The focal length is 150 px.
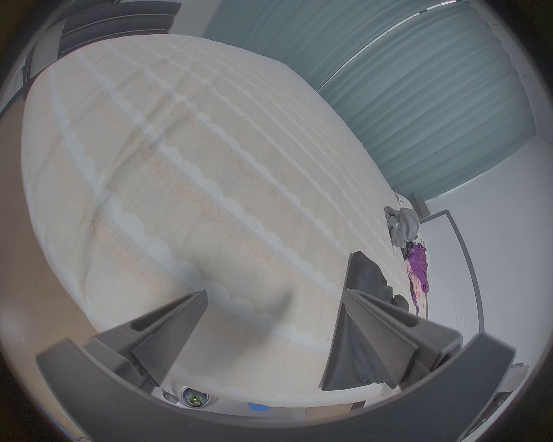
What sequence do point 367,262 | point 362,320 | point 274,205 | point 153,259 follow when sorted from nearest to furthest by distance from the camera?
1. point 362,320
2. point 153,259
3. point 274,205
4. point 367,262

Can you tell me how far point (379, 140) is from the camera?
118.9 centimetres

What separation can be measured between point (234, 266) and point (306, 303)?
0.10m

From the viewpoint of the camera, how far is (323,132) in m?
0.43

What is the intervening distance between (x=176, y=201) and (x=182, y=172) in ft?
0.11

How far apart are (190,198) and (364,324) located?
0.529ft

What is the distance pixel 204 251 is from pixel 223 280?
0.03 meters

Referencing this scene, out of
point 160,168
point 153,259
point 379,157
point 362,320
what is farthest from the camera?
point 379,157

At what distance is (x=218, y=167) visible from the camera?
15.7 centimetres

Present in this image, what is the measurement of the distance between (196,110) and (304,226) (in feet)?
0.73

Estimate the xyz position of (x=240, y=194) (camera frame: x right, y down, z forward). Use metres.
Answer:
(-0.039, -0.029, 0.161)

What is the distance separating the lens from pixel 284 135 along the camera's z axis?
0.885 ft

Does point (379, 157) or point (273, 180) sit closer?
point (273, 180)

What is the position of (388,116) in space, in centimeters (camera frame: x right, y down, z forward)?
(104.6, -96.9, 99.6)

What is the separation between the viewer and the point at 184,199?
4.79 inches

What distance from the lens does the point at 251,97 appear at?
0.26 m

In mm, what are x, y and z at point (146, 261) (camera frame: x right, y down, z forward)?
(-95, 30, 86)

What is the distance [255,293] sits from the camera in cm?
13.0

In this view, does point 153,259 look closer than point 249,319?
Yes

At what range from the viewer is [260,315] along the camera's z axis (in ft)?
0.41

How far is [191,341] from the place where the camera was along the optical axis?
0.276 feet

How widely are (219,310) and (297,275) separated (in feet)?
0.31

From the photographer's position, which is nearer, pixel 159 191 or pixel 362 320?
pixel 362 320
